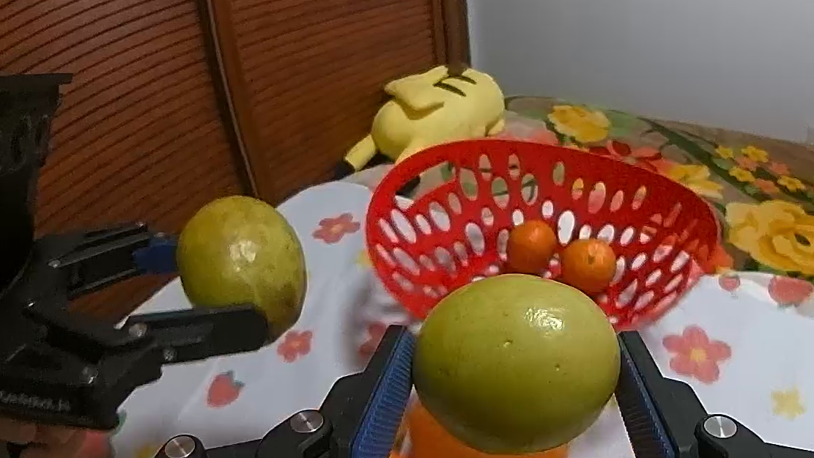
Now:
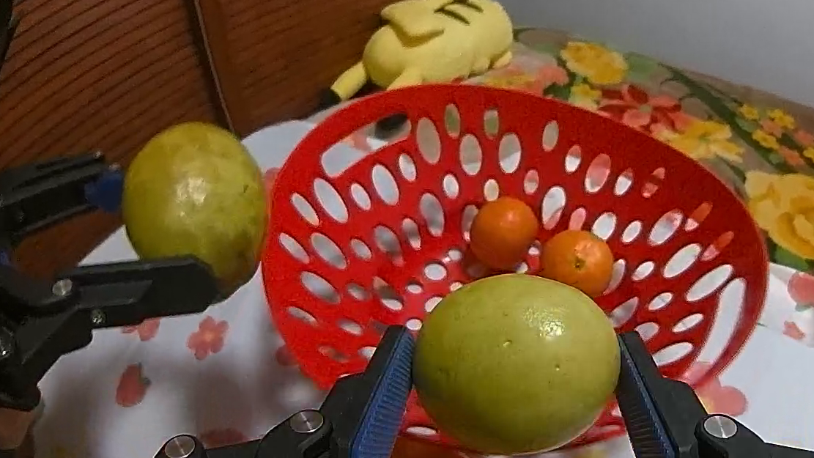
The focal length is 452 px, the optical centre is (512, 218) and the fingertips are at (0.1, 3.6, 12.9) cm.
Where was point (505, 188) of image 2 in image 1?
[528, 215]
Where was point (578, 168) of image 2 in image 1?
[582, 196]
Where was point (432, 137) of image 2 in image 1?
[470, 180]
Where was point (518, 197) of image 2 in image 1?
[539, 220]
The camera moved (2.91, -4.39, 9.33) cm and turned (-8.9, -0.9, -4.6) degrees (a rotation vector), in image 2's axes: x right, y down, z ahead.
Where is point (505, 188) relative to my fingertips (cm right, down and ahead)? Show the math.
Same point in image 1: (528, 215)
Lens distortion: small
Without the rotation = (528, 215) rotated by (8.9, 0.9, 4.6) degrees = (538, 146)
Disparity in y = 146 - 188 = -42 px
Pixels from centre = 146 - 218 = -72 px
Depth = (focal length × move down - pixels from centre × move ahead) / disparity = (452 × (-4.39) - (-72) × 9.33) / (-42) = (-1984.28 - (-671.76)) / (-42) = -1312.52 / (-42) = 31.3 cm
Right of the camera = (x - centre x) × depth / focal length = (505 - 512) × 31.3 / 452 = -0.5 cm
Down from the camera = (y - centre y) × depth / focal length = (188 - 218) × 31.3 / 452 = -2.1 cm
Offset = (right, down, depth) - fingertips = (-0.5, -2.1, 31.3) - (0.1, 3.6, 12.9) = (-0.6, -5.7, 18.4) cm
Would the fingertips close on that exact spot? no
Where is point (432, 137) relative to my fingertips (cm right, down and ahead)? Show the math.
Same point in image 1: (470, 180)
Lens distortion: small
Without the rotation = (470, 180) rotated by (8.9, 0.9, 4.6) degrees = (482, 105)
Disparity in x = 482 - 432 = 50 px
Pixels from centre = 482 - 512 = -30 px
Depth = (focal length × move right - pixels from centre × move ahead) / disparity = (452 × 2.91 - (-30) × 9.33) / 50 = (1315.32 - (-279.9)) / 50 = 1595.22 / 50 = 31.9 cm
Right of the camera ≈ -5.8 cm
Down from the camera ≈ -5.9 cm
Offset = (right, down, depth) - fingertips = (-5.8, -5.9, 31.9) - (0.1, 3.6, 12.9) = (-5.9, -9.5, 19.0) cm
Would the fingertips close on that exact spot? no
